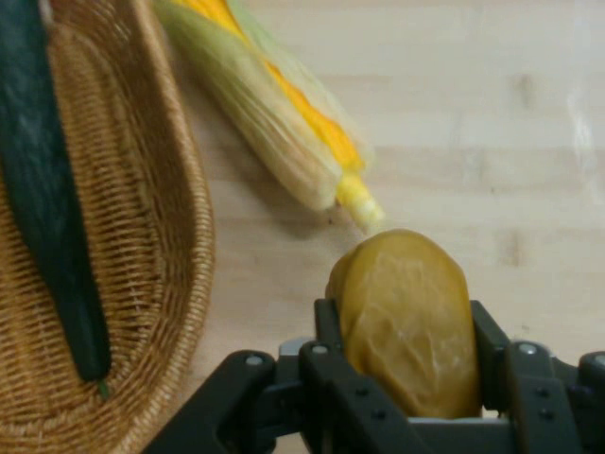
Query: Locate the basket wall with one point.
Result: (142, 283)
Query: Give the pixel coordinates of the corn.
Result: (283, 117)
